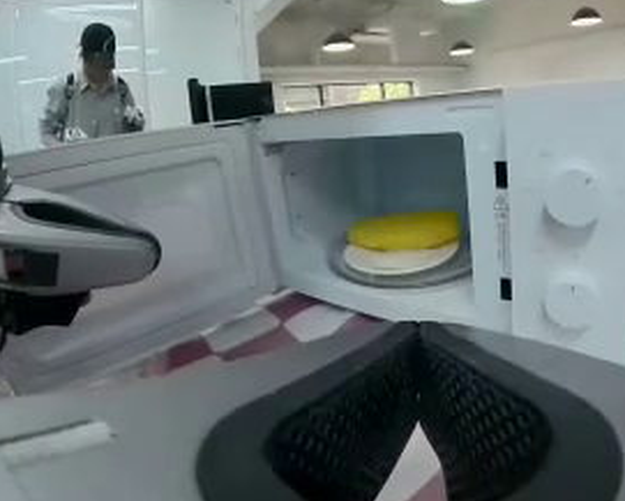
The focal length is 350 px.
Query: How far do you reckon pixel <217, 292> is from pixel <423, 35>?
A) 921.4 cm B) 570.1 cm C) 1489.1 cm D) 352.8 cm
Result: B
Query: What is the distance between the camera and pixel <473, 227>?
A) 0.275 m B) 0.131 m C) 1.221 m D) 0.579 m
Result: A
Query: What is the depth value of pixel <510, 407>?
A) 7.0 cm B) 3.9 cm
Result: A
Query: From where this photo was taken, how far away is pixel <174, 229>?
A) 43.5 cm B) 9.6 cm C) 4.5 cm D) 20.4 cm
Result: A
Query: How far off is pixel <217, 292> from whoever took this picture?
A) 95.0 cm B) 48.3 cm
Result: B
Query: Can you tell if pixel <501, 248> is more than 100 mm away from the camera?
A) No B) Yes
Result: B
